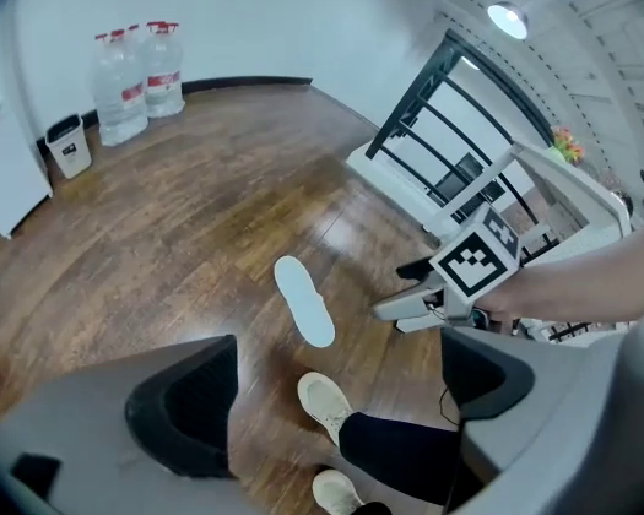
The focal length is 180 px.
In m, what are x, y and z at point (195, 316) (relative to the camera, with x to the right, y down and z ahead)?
(-0.360, 0.172, 0.469)

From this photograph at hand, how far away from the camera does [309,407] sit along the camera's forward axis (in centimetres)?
44.1

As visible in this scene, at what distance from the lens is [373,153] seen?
42.63 inches

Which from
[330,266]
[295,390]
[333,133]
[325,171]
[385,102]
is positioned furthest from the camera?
[385,102]

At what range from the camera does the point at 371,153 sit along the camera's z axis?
1.09 meters

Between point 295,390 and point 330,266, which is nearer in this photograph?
point 295,390

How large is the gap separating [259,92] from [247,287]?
5.831ft

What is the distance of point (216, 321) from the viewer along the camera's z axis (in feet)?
1.60

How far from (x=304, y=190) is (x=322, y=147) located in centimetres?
52.1

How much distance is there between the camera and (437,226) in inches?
44.67

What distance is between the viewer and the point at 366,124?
6.180ft

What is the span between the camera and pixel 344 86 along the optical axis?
183.2cm

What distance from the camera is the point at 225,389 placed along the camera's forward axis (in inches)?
3.76

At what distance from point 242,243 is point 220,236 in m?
0.08

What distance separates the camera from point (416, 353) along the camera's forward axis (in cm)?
67.8

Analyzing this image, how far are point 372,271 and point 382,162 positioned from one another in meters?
0.85

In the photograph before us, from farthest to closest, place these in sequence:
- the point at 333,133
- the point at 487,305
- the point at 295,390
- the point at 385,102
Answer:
1. the point at 385,102
2. the point at 333,133
3. the point at 295,390
4. the point at 487,305

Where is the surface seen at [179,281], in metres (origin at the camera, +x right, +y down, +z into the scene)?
(-0.429, 0.077, 0.490)

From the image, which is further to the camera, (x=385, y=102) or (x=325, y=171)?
(x=385, y=102)

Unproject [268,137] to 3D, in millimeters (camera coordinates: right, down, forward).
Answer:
(-340, -720, 979)

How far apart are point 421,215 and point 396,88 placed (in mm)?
1836

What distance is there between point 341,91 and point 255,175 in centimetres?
217.1

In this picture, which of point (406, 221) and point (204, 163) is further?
point (406, 221)
